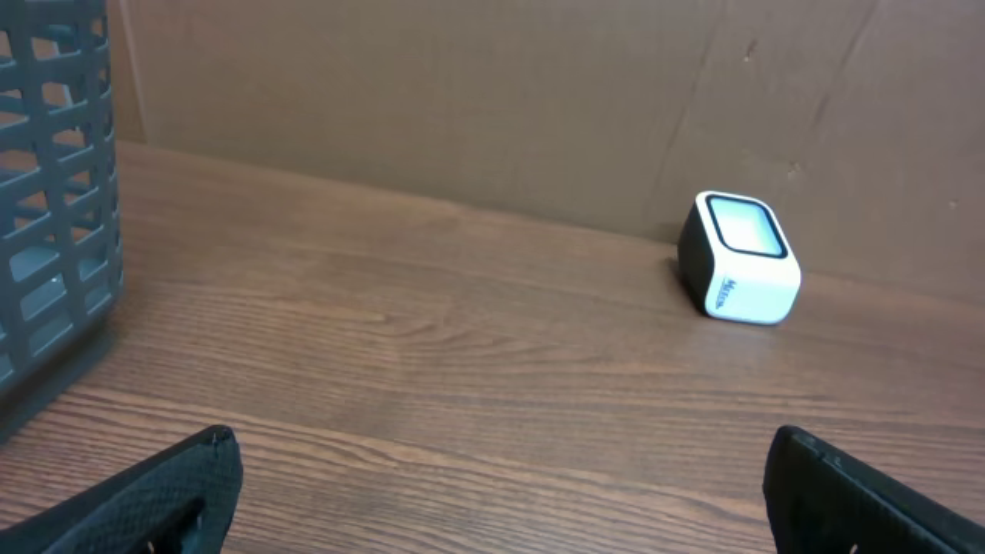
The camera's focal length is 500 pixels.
* **the grey basket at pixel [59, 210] depth along approach from the jaw tips:** 0.16 m
* **L/R of the grey basket w.r.t. gripper:** left
